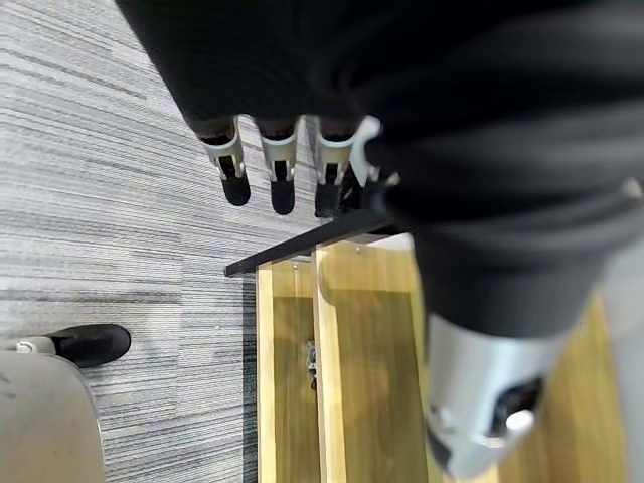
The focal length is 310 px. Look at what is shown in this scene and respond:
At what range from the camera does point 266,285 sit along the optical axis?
2.068ft

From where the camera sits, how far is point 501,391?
0.065 metres

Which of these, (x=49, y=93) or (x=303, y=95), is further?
(x=49, y=93)

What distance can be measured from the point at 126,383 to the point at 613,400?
2.313 ft

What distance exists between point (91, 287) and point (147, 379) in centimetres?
18.9

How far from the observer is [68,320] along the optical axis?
0.512 meters

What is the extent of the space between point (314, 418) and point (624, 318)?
1.696 ft

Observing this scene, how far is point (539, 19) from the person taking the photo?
0.039 m

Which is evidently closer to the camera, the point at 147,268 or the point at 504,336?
the point at 504,336

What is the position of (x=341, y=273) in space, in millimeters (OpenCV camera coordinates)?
(20, 20, 501)

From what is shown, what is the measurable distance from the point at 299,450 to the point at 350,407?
0.214 meters

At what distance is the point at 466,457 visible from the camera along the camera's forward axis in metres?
0.079

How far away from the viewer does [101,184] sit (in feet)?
1.872

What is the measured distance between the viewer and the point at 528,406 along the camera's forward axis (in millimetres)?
68

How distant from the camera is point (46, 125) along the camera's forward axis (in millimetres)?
533

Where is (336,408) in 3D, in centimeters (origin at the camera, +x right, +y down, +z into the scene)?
(1.1, 21.3, 45.5)

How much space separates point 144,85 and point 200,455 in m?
0.744

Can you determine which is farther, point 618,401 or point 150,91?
point 150,91

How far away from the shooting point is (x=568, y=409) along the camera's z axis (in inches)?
15.13

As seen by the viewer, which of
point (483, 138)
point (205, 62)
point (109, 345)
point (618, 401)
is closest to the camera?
point (483, 138)

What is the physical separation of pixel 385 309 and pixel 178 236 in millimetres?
434

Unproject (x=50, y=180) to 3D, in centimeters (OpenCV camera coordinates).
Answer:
(-46.7, -13.4, 52.6)

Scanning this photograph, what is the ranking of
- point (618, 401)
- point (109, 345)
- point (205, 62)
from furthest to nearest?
1. point (109, 345)
2. point (618, 401)
3. point (205, 62)
